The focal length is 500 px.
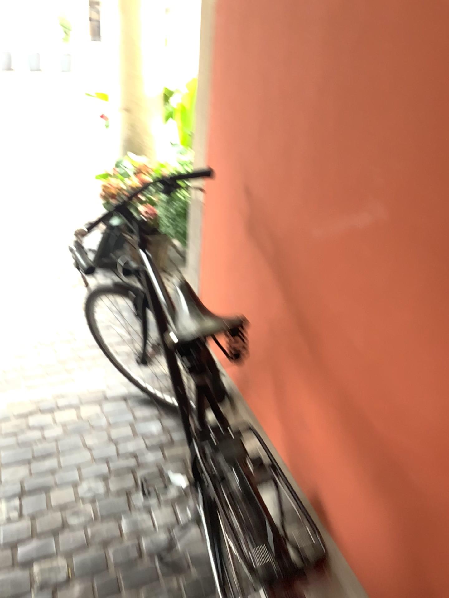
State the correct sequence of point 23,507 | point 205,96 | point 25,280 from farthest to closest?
point 25,280 > point 205,96 > point 23,507

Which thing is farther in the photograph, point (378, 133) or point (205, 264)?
point (205, 264)

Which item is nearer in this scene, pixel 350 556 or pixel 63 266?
pixel 350 556

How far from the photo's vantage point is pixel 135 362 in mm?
2516

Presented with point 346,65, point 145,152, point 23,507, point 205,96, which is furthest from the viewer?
point 145,152

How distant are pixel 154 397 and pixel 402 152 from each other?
66.1 inches

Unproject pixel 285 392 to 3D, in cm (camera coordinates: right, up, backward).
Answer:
(19, -30, -153)

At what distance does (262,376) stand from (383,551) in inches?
26.3

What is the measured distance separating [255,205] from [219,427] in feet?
2.47

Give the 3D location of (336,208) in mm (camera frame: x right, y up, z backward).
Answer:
(258, 193, -1143)

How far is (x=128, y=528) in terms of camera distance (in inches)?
66.6

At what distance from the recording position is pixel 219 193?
1.84 metres

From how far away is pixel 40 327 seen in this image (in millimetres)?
2852

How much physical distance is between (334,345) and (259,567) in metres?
0.54

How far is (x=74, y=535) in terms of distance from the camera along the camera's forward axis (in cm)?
166

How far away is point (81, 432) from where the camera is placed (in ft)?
6.90

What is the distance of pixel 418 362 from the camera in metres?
0.94

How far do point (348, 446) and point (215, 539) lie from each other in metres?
0.64

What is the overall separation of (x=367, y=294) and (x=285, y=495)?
1.45 feet

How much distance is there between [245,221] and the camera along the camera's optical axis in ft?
5.48

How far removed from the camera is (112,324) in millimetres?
2615

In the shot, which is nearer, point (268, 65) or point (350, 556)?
point (350, 556)

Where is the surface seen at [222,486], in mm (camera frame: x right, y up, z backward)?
(-3, -377, -976)
